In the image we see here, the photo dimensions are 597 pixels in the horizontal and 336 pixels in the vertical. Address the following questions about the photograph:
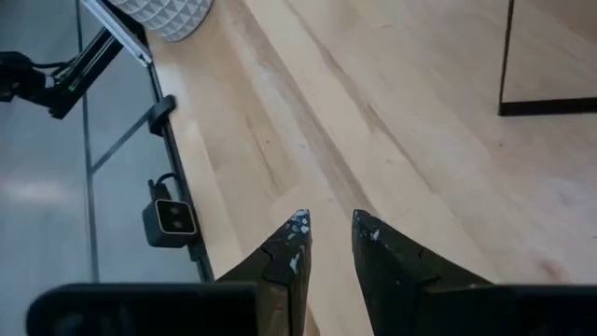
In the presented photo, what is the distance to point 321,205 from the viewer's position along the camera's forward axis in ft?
0.923

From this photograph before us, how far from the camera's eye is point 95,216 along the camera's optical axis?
209.9 centimetres

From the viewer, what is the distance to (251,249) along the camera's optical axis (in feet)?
1.013

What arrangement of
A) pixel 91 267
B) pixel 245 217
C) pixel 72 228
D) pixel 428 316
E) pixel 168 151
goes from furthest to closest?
1. pixel 72 228
2. pixel 91 267
3. pixel 168 151
4. pixel 245 217
5. pixel 428 316

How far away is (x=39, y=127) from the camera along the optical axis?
9.937 ft

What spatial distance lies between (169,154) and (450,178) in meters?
0.356

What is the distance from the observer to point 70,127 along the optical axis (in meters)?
2.676

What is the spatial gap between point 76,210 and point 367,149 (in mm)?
2674

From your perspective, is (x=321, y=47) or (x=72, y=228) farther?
(x=72, y=228)

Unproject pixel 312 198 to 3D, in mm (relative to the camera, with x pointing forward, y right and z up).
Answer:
(288, 12, -26)

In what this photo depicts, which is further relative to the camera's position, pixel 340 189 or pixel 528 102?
pixel 340 189

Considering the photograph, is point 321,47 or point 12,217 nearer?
point 321,47

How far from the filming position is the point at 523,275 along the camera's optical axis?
0.637 ft

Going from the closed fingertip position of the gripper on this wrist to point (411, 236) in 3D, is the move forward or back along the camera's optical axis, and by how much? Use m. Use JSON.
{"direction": "forward", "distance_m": 0.126}

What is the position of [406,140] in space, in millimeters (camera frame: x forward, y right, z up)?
(256, 90, 26)

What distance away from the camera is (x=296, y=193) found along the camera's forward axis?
0.979 ft

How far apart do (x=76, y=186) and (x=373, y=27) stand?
277.2 centimetres

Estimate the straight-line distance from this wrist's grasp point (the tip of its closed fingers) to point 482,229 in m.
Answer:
0.159

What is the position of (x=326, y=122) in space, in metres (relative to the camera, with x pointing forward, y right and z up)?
(0.301, 0.026, 0.048)

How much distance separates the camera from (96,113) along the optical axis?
2497 mm

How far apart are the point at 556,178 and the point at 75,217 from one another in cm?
278.8

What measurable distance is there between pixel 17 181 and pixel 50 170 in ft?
2.231

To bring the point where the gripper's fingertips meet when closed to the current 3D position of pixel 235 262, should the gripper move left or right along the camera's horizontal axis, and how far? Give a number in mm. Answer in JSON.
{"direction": "left", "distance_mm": 78}

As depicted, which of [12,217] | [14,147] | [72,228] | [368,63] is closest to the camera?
[368,63]

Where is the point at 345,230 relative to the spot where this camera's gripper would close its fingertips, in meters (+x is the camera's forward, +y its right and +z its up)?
(0.154, 0.029, -0.033)

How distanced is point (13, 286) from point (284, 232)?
11.270 feet

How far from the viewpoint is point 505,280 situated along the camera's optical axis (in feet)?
0.651
